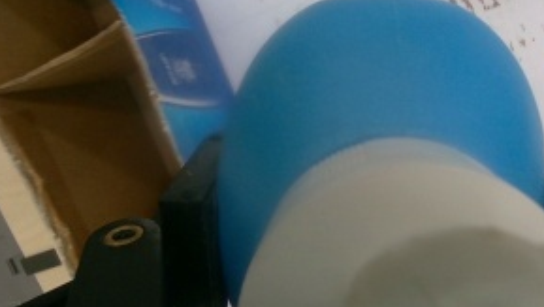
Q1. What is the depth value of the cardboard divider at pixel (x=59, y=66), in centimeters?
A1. About 25.0 cm.

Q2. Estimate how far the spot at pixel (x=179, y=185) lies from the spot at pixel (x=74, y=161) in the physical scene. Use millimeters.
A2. Looks like 237 mm.

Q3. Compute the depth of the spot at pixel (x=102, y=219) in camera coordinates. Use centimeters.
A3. Depth: 31.1 cm.

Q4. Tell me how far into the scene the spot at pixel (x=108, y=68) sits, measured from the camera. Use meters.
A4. Looks like 0.323 m.

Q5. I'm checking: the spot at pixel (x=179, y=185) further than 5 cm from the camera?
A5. Yep.

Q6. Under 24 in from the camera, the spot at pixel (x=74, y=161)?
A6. Yep.

